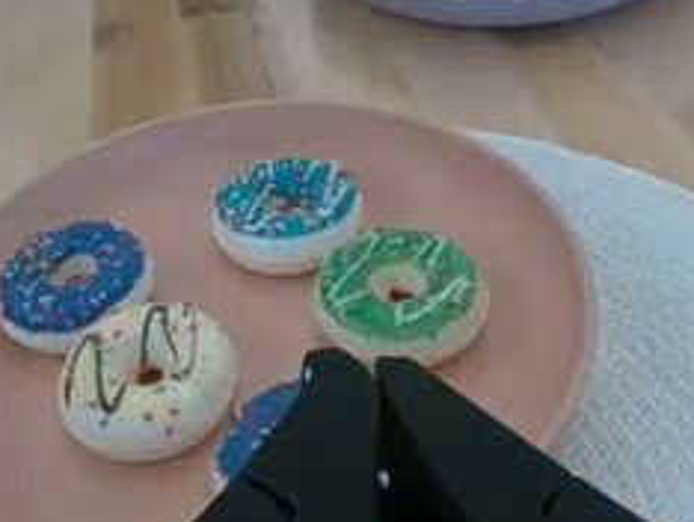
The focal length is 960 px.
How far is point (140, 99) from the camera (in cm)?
41.4
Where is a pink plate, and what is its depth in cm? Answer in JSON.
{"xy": [75, 514], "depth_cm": 24.5}
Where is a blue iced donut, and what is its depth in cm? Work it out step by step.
Pixel: (81, 274)
Edges: (2, 325), (135, 236)
Span in pixels = sqrt((135 - 2)^2 + (325 - 236)^2) = 160 px
Actual span: about 4.9 cm
Depth = focal length * actual span / span in pixels = 960 * 4.9 / 160 = 29.4 cm
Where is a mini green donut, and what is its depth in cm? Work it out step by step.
Pixel: (398, 283)
Edges: (315, 285), (486, 303)
Span in pixels = sqrt((486 - 315)^2 + (303 - 285)^2) = 172 px
Actual span: about 4.9 cm
Depth = focal length * actual span / span in pixels = 960 * 4.9 / 172 = 27.3 cm
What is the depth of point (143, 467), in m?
0.257
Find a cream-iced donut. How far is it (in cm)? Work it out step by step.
Pixel: (146, 381)
Edges: (60, 382), (235, 382)
Span in pixels = 235 - 60 = 175 px
Actual span: about 4.9 cm
Depth = focal length * actual span / span in pixels = 960 * 4.9 / 175 = 26.9 cm
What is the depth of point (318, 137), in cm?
34.2
